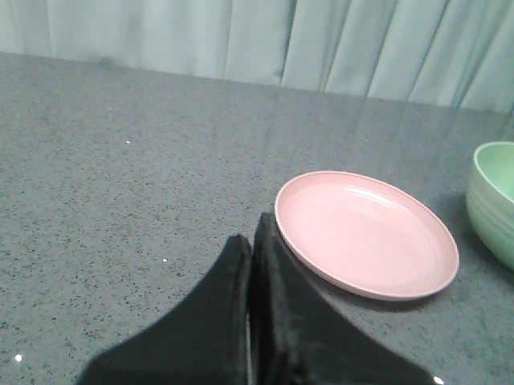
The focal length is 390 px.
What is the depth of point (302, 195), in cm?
48.2
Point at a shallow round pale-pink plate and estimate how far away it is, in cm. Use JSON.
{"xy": [366, 232], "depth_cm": 45.4}
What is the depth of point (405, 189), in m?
0.555
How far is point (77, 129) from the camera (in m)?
0.550
